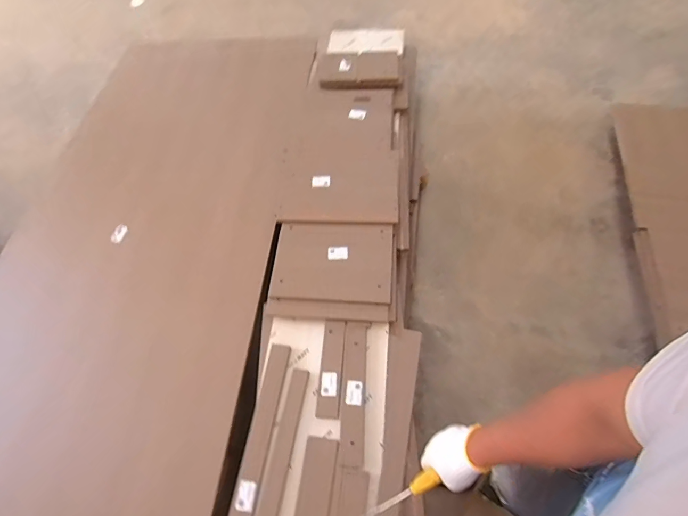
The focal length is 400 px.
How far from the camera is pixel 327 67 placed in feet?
4.995

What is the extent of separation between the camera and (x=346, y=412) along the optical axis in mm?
1016

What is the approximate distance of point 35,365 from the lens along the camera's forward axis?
4.442 feet

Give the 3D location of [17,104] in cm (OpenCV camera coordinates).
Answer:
(-174.1, -81.8, 209.0)

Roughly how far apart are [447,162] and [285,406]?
1.186 metres

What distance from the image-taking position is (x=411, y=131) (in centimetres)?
158.6

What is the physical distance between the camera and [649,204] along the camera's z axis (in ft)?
5.205

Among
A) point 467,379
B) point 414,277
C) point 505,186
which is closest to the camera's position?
point 467,379

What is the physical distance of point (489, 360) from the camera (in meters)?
1.416

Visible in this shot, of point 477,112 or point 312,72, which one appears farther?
point 477,112

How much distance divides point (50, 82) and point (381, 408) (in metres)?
2.435

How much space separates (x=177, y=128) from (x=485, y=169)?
1301 mm

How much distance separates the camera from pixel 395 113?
59.56 inches

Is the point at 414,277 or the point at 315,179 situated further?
the point at 414,277

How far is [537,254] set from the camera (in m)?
1.574

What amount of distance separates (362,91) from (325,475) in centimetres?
126.6

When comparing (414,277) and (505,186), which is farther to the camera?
(505,186)

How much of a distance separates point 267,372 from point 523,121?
158.7 cm

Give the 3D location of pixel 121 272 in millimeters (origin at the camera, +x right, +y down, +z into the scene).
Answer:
(-893, 60, 1574)

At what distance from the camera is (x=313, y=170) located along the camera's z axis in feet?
4.438

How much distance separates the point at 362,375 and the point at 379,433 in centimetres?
15.0

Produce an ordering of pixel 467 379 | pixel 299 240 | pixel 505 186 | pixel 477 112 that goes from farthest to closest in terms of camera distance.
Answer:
pixel 477 112, pixel 505 186, pixel 467 379, pixel 299 240

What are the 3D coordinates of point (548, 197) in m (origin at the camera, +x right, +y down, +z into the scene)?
(0.842, -0.250, 1.664)
